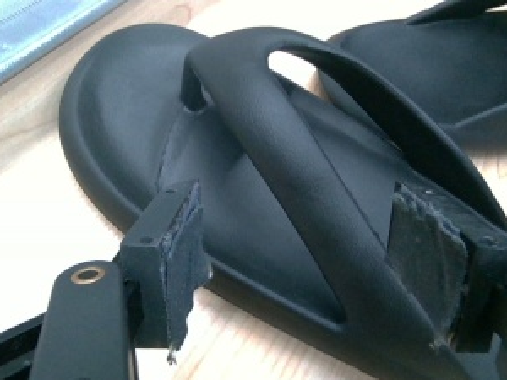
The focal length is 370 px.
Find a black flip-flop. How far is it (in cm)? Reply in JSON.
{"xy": [181, 112], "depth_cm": 18.0}
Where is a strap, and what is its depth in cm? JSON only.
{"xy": [227, 70], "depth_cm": 14.2}
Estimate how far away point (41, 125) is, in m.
0.18
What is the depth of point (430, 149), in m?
0.17
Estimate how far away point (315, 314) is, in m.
0.14
